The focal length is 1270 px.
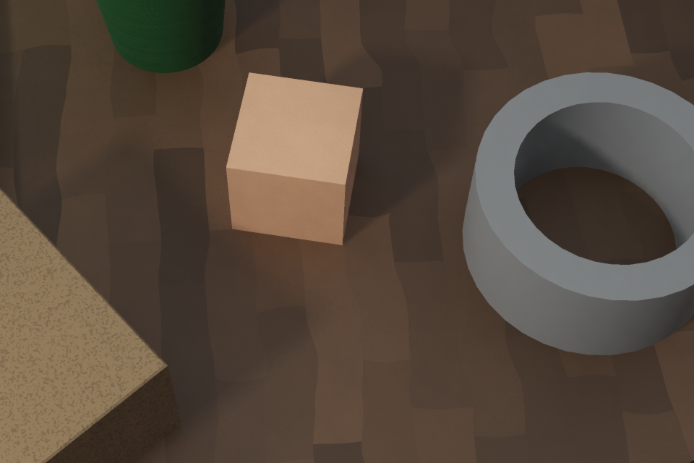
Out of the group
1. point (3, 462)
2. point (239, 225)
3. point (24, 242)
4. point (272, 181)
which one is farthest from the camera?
point (239, 225)

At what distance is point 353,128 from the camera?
50.8 cm

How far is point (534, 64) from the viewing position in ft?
1.927

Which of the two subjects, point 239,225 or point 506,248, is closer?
point 506,248

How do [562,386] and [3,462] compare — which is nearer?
[3,462]

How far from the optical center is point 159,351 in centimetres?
50.8

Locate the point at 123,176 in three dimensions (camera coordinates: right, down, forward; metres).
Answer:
(-0.097, -0.024, 0.550)

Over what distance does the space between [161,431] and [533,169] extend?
0.637ft

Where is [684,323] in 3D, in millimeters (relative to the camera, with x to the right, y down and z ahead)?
(138, 37, 519)

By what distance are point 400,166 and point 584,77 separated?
0.089 metres

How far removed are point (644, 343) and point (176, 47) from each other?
238mm

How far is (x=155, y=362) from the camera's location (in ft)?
1.459

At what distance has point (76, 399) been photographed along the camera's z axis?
43.7cm

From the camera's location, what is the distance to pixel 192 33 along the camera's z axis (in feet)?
1.828

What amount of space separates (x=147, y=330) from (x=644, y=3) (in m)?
0.285

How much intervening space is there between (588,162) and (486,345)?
10.0cm

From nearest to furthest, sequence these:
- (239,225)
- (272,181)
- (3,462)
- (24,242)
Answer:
(3,462), (24,242), (272,181), (239,225)

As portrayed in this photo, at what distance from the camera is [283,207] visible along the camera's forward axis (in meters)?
0.516

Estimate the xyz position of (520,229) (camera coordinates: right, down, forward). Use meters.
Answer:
(0.066, -0.001, 0.486)

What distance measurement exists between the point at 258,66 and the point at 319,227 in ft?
0.320

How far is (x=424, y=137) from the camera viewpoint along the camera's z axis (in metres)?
0.565

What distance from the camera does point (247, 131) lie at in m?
0.506
